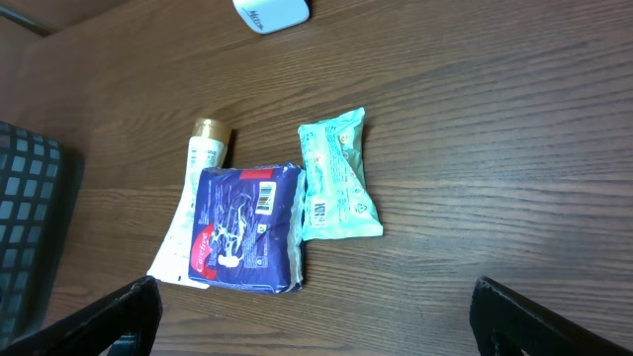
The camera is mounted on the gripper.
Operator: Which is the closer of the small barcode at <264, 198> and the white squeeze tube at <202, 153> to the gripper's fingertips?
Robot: The small barcode.
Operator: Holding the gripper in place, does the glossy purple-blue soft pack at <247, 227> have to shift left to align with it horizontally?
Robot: No.
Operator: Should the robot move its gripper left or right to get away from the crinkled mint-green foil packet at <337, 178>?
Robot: Left.
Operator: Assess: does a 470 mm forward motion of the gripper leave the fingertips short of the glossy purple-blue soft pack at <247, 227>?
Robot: No.
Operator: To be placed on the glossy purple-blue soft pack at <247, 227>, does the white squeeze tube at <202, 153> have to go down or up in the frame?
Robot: Down.
